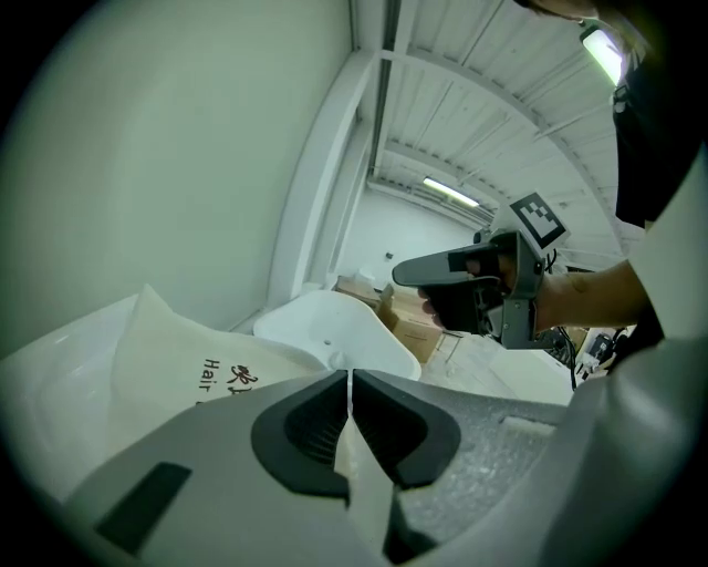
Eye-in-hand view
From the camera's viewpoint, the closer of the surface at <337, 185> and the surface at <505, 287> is the surface at <505, 287>.
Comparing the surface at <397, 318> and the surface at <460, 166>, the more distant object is the surface at <460, 166>.
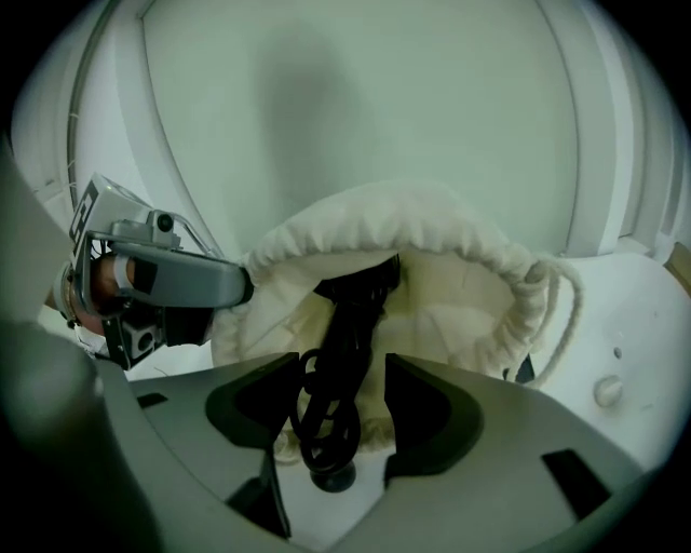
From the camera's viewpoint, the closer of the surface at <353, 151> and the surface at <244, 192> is the surface at <353, 151>.
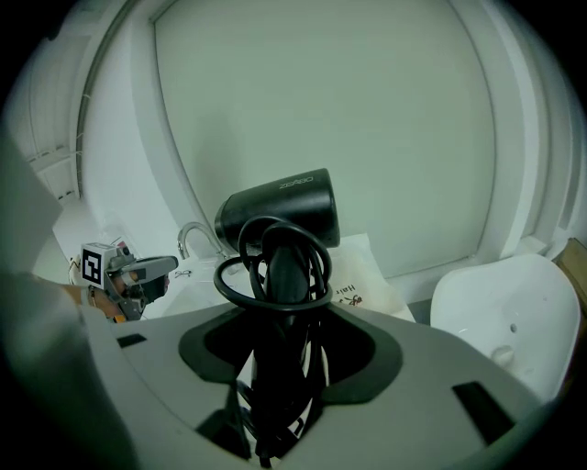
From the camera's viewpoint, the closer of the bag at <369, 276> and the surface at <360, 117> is the bag at <369, 276>.
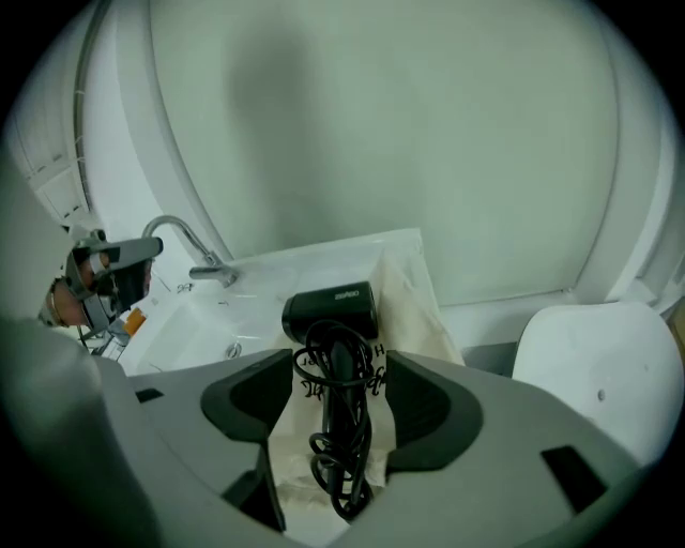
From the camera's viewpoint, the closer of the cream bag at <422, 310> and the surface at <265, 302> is the cream bag at <422, 310>.
